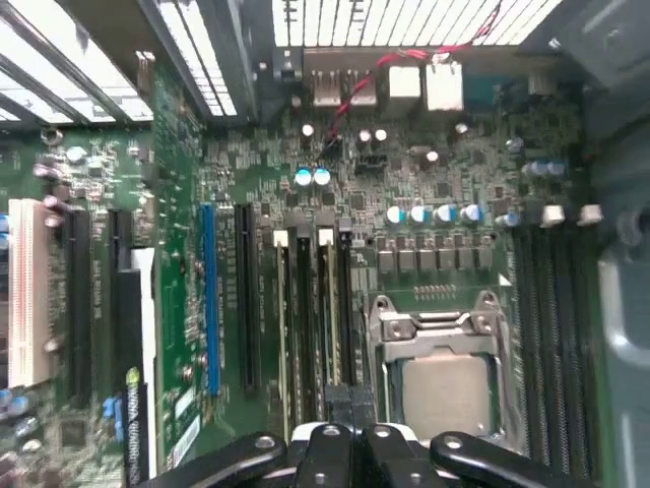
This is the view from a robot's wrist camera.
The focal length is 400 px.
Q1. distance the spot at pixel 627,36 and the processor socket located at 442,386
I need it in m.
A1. 0.165 m

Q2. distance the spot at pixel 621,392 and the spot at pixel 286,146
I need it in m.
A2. 0.214 m

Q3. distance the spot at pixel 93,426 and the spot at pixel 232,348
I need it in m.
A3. 0.076 m

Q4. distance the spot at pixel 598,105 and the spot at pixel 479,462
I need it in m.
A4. 0.200 m

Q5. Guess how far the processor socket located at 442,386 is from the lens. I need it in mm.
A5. 199 mm

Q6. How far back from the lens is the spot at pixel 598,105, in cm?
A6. 20.7 cm

